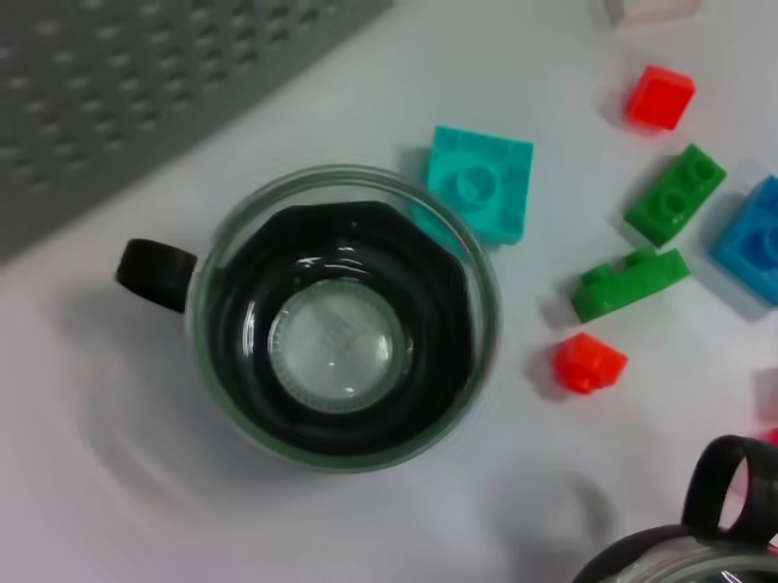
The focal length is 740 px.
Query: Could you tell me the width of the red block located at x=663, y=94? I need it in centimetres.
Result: 1.7 cm
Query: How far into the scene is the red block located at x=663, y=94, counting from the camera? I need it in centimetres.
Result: Roughly 23.9 cm from the viewpoint.
